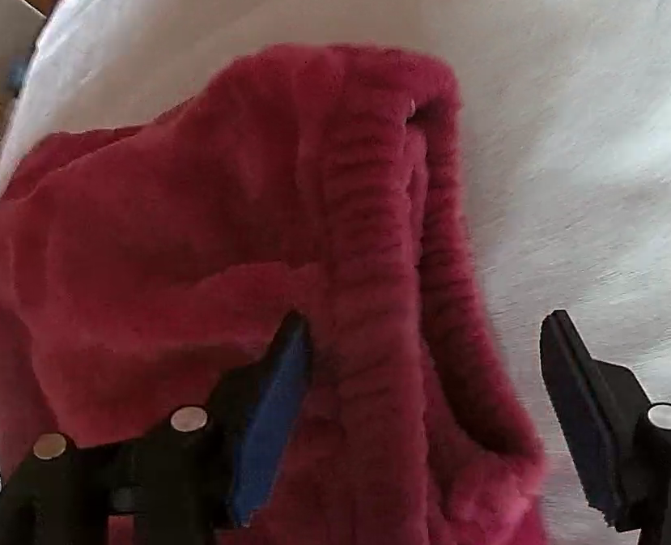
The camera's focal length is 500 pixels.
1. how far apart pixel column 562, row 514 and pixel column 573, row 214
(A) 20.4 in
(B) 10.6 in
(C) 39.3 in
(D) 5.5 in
D
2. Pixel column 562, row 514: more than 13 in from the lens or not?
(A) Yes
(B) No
B
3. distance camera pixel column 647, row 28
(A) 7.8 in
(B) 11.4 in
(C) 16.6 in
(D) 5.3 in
A
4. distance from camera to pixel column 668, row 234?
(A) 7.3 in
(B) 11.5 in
A
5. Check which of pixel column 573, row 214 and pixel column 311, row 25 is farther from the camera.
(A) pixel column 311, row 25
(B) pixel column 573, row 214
A
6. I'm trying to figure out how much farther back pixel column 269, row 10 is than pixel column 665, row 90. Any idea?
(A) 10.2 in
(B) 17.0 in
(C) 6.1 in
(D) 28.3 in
C
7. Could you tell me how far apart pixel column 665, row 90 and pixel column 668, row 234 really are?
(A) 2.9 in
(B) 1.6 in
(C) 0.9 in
A
